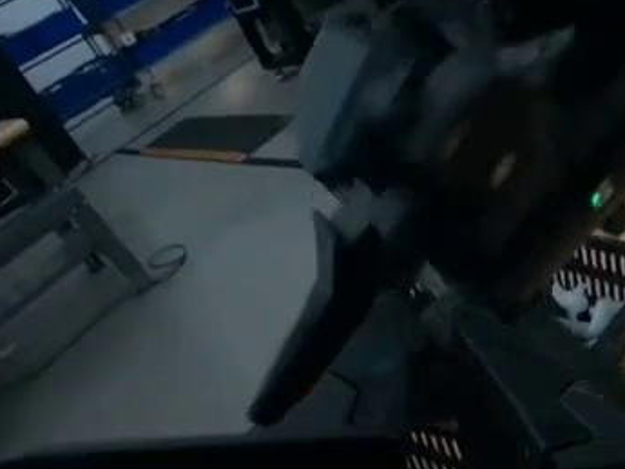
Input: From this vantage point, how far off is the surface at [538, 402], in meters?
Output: Around 0.065 m.
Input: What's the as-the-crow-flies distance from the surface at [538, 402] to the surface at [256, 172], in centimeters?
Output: Around 319.2 cm.
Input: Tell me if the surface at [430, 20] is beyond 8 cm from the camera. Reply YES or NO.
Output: YES.
